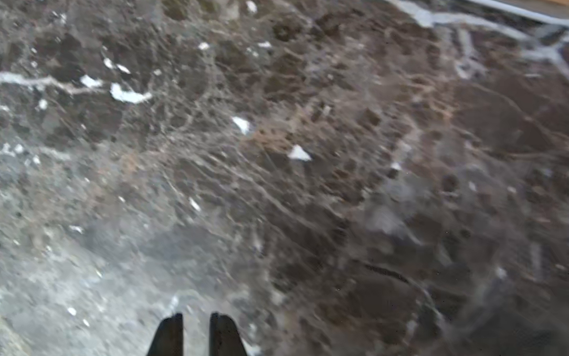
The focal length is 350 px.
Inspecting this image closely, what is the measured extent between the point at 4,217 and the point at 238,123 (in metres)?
0.125

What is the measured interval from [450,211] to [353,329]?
0.058m

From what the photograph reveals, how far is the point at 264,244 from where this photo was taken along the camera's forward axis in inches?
6.25

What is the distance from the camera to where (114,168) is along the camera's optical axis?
15.7 cm

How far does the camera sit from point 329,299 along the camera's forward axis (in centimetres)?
15.9

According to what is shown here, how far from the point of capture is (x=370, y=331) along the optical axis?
0.159 meters

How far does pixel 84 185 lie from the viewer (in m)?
0.156

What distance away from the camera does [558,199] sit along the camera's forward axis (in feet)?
0.547

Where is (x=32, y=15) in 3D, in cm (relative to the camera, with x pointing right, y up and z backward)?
(-13.7, 8.3, -15.9)

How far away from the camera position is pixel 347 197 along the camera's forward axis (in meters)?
0.162

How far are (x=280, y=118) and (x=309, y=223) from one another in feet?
0.145

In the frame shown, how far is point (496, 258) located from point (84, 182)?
0.175 meters

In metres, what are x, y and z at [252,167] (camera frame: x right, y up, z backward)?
(-0.015, 0.005, -0.161)

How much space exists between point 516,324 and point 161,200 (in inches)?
5.63

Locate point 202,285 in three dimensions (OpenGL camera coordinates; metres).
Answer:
(-0.037, -0.044, -0.156)

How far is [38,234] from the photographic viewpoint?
153mm

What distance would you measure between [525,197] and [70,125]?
0.198m

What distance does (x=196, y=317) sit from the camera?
0.509ft
